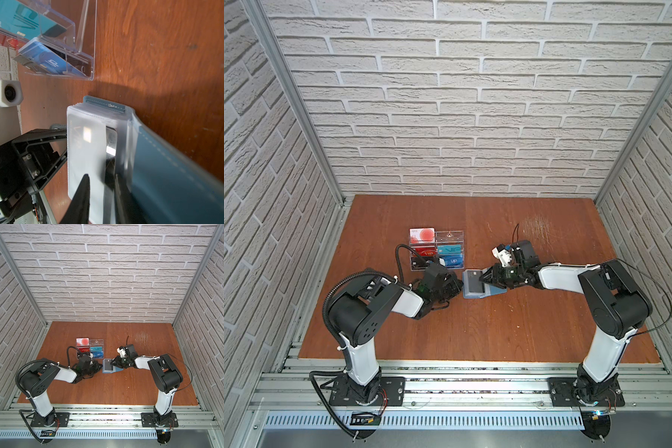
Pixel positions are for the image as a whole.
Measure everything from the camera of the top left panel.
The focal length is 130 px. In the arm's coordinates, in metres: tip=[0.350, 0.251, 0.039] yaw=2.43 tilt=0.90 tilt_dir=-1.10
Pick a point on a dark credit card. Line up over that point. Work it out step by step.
Dark credit card: at (110, 143)
Spot straight below the gripper: (100, 181)
Error right in the picture ≈ 0.007 m
Error up in the picture ≈ 0.029 m
Picture right, in the arm's axes = (cos(yaw), sin(yaw)) = (cos(2.43), sin(2.43)) = (-0.757, 0.653)
Picture up, in the arm's axes = (-sin(yaw), cos(yaw)) = (-0.653, -0.757)
Move = error right · picture right + error up · picture up = 0.007 · (-0.757, 0.653) + 0.029 · (-0.653, -0.757) = (-0.024, -0.017) m
Target = tip + move = (0.350, 0.251) + (-0.024, -0.017) = (0.326, 0.234) m
Distance to move = √((-0.024)² + (-0.017)²) = 0.029 m
Already lined up (within 0.02 m)? 0.029 ≥ 0.02, so no
